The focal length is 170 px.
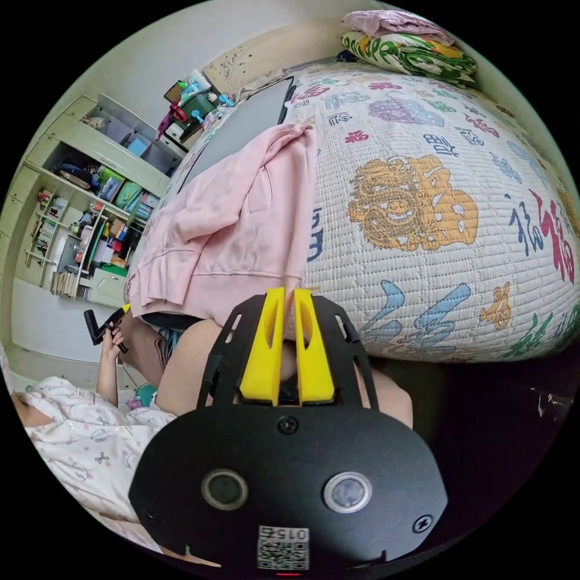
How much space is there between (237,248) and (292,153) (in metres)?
0.325

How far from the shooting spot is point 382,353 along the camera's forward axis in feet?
1.132

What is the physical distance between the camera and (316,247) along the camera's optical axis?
1.136ft

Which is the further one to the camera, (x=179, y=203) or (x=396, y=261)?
(x=179, y=203)

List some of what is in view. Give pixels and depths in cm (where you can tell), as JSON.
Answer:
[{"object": "grey laptop", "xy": [240, 128]}, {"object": "pink long sleeve", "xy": [240, 224], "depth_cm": 41.6}, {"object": "quilted bedspread", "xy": [422, 200], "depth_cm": 25.5}]

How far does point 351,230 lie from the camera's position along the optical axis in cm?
31.6

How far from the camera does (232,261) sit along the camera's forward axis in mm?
405

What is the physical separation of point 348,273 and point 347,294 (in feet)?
0.128

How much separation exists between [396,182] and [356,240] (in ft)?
0.573

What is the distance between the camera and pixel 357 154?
33.2 centimetres

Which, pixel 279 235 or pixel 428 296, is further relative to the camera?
pixel 279 235

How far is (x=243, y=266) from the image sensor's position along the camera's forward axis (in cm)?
38.8

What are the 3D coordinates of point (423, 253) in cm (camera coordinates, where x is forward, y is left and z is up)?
(24.9, -24.1, 8.1)

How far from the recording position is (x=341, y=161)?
0.350 meters

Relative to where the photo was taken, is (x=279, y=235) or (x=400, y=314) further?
(x=279, y=235)

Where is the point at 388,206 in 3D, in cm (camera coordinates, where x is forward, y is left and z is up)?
(28.6, -19.8, 18.6)

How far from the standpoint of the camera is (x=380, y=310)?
0.930ft

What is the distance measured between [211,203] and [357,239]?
41.5cm
